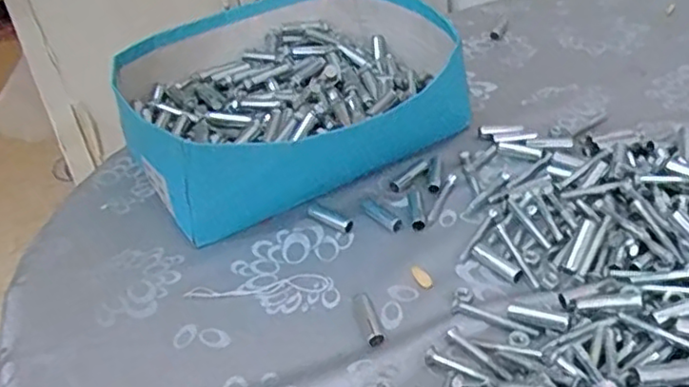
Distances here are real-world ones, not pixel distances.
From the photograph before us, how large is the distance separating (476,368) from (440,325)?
0.125 ft

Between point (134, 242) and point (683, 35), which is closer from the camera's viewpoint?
point (134, 242)

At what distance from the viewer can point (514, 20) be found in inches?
30.79

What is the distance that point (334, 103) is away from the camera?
0.574 meters

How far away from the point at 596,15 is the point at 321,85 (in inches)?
14.55

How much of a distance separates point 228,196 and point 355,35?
0.937 feet

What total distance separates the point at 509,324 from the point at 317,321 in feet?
0.419

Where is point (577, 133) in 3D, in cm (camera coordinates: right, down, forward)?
(20.9, -5.4, 59.5)

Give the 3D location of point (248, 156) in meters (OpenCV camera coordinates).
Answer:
(-0.072, -0.028, 0.497)

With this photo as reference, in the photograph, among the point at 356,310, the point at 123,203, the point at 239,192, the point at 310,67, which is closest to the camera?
the point at 356,310

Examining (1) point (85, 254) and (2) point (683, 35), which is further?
(2) point (683, 35)

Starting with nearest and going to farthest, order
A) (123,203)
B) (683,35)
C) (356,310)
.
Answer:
1. (356,310)
2. (123,203)
3. (683,35)

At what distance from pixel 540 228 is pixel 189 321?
0.266 m

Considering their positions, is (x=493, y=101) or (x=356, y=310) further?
(x=493, y=101)

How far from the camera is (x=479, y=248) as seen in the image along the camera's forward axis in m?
0.490

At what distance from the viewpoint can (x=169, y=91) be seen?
63.6cm

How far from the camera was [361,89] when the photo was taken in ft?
1.979

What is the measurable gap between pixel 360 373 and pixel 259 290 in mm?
108

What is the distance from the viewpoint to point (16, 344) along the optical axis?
466mm

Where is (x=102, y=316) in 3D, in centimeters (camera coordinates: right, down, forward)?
(-17.5, 8.9, 47.8)

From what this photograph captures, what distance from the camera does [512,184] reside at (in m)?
0.543

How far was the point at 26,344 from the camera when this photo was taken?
1.525 feet

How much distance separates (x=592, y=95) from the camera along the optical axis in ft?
2.100
